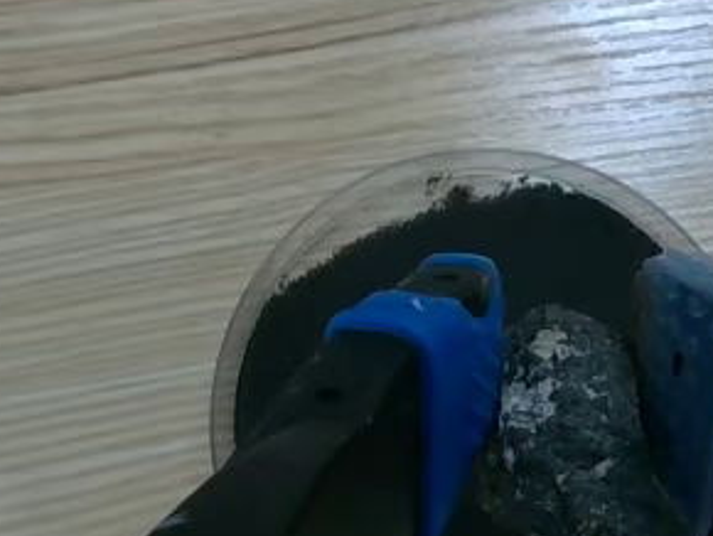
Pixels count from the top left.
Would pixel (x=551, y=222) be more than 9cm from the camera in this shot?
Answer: Yes.
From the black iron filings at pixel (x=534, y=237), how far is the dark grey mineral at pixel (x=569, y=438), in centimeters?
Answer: 4.5cm.
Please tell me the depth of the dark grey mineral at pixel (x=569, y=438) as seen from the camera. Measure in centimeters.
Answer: 13.7cm.
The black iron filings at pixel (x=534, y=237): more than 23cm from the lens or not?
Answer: No.
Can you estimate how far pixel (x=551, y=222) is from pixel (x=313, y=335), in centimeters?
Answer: 4.7cm.
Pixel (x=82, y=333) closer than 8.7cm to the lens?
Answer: No.
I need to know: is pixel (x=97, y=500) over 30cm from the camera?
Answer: No.
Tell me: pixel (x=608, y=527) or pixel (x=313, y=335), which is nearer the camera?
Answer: Pixel (x=608, y=527).
